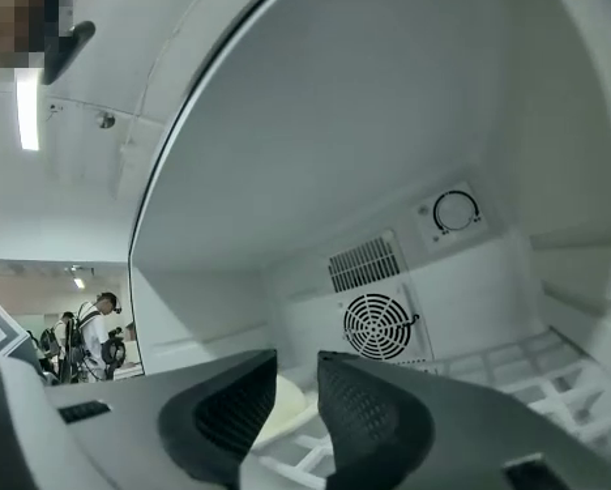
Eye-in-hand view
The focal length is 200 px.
Prompt: How far is the spot at <452, 137> to the spot at <116, 292> in millimeters? Digits only.
Response: 4005

Prompt: Say the depth of the spot at <328, 340>. Report lengths in millimeters. Digits only.
Response: 259

Prompt: Quick check: how far is the spot at <384, 213> from the spot at <415, 258> in millimeters? Digits only.
Response: 61

Prompt: Give the depth of the spot at <415, 258> relative to the camera. Report lengths in millimeters. Digits only.
Response: 200

